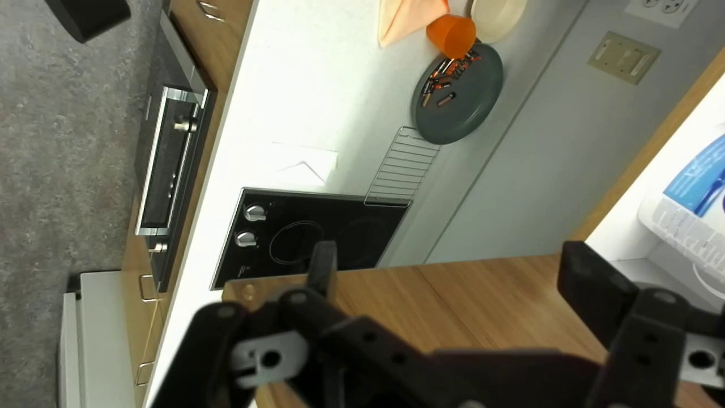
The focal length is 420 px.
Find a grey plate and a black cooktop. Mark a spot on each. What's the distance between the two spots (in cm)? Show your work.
Grey plate: pixel (446, 122), depth ≈ 100.0 cm
Black cooktop: pixel (285, 220), depth ≈ 98.2 cm
Offset across the image ≈ 45.0 cm
Depth offset = 100.0 - 98.2 = 1.8 cm
Distance = sqrt(offset across the image^2 + depth offset^2) = sqrt(45.0^2 + 1.8^2) = 45.0 cm
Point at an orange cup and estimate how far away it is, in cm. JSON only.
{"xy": [451, 30], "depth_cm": 81.2}
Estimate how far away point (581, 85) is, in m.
0.897
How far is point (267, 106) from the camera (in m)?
0.785
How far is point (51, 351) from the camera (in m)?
2.039
